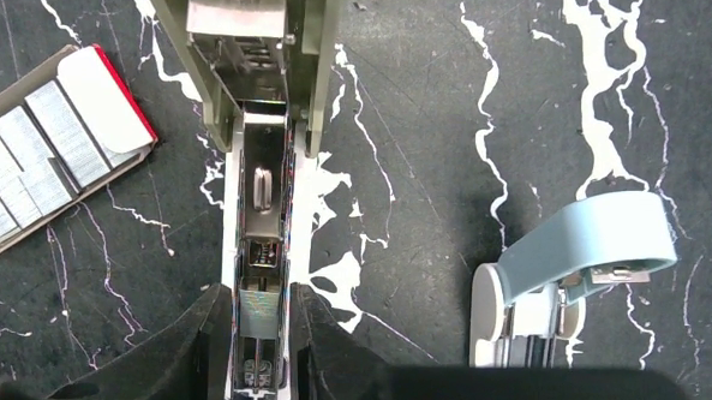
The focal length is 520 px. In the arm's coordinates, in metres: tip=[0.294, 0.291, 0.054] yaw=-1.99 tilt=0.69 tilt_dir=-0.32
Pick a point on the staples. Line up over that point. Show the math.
Staples: pixel (15, 169)
Where the gripper would land: (260, 288)
Gap right in the image ~ -0.085 m
Gap up in the image ~ 0.034 m
Image right, in the arm's axes = (cos(yaw), sin(yaw)) = (cos(-1.99), sin(-1.99)) = (-0.407, -0.913)
Image up, in the arm's axes = (-sin(yaw), cos(yaw)) = (0.913, -0.407)
Move = gap right * image right + gap up * image up = -0.085 * (-0.407, -0.913) + 0.034 * (0.913, -0.407) = (0.066, 0.064) m
Target = tip + move = (0.294, 0.291) + (0.066, 0.064) = (0.360, 0.355) m
Length of the move = sqrt(0.066**2 + 0.064**2) = 0.092 m
Lined up already (within 0.02 m)? 0.092 >= 0.02, so no
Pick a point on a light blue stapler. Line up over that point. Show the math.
Light blue stapler: pixel (567, 272)
Where the gripper would land: (260, 288)
Gap right in the image ~ 0.075 m
Gap up in the image ~ 0.014 m
Image right, in the arm's axes = (cos(yaw), sin(yaw)) = (cos(-1.99), sin(-1.99)) = (-0.407, -0.913)
Image up, in the arm's axes = (-sin(yaw), cos(yaw)) = (0.913, -0.407)
Move = gap right * image right + gap up * image up = 0.075 * (-0.407, -0.913) + 0.014 * (0.913, -0.407) = (-0.018, -0.074) m
Target = tip + move = (0.294, 0.291) + (-0.018, -0.074) = (0.276, 0.217) m
Length of the move = sqrt((-0.018)**2 + (-0.074)**2) = 0.076 m
Lined up already (within 0.02 m)? 0.076 >= 0.02, so no
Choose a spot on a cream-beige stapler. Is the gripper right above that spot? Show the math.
Cream-beige stapler: pixel (261, 121)
Where the gripper would land: (260, 288)
Gap right in the image ~ 0.003 m
Gap up in the image ~ 0.048 m
Image right, in the arm's axes = (cos(yaw), sin(yaw)) = (cos(-1.99), sin(-1.99)) = (-0.407, -0.913)
Image up, in the arm's axes = (-sin(yaw), cos(yaw)) = (0.913, -0.407)
Move = gap right * image right + gap up * image up = 0.003 * (-0.407, -0.913) + 0.048 * (0.913, -0.407) = (0.043, -0.022) m
Target = tip + move = (0.294, 0.291) + (0.043, -0.022) = (0.337, 0.269) m
Length of the move = sqrt(0.043**2 + (-0.022)**2) = 0.048 m
Lined up (within 0.02 m)? 0.048 >= 0.02, so no
